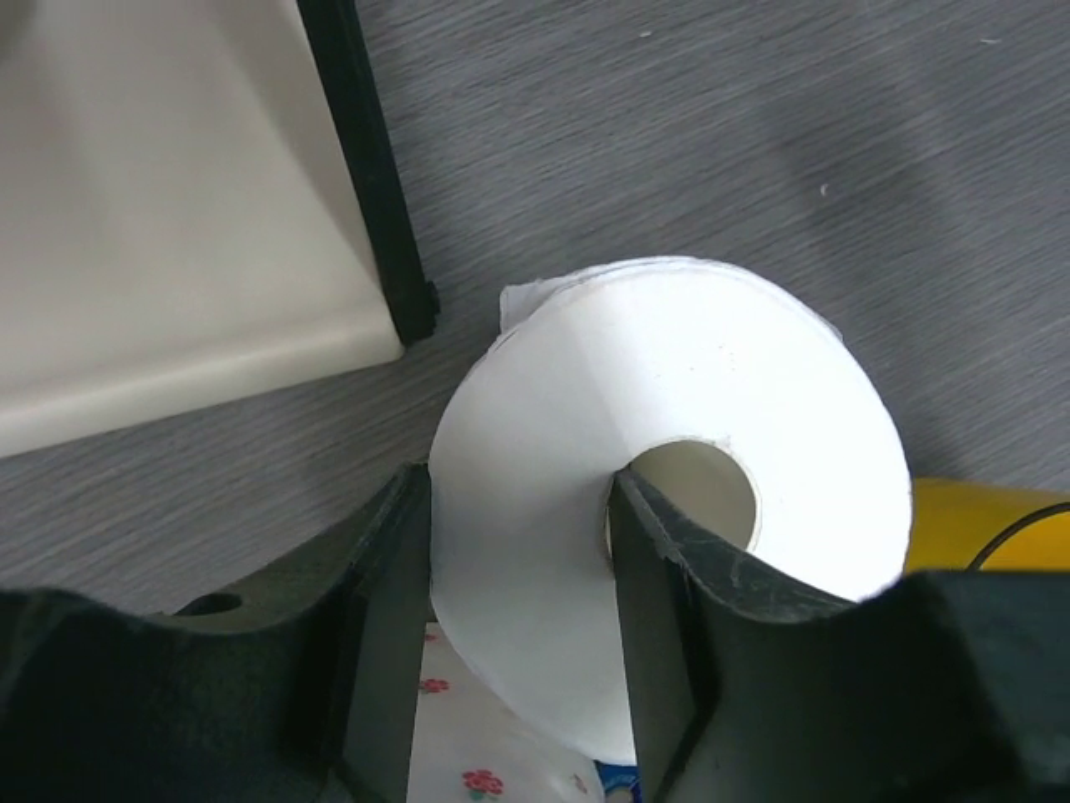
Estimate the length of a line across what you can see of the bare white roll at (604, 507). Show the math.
Physical span ~ 10.6 cm
Edge pixels: (440, 621), (841, 345)
Span in the image = sqrt((841 - 440)**2 + (621 - 345)**2) = 487 px
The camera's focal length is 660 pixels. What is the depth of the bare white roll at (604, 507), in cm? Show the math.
Depth = focal length * physical span / span in the image = 660 * 10.6 / 487 = 14.4 cm
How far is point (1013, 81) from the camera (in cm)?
26.3
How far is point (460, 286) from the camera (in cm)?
23.8
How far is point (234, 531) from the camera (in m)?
0.23
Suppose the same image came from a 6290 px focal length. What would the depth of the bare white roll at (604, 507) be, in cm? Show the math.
Depth = focal length * physical span / span in the image = 6290 * 10.6 / 487 = 136.9 cm
